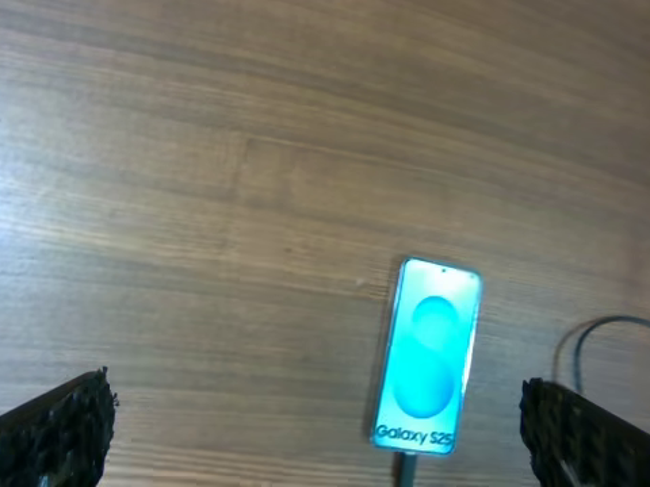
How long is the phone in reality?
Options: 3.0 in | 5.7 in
5.7 in
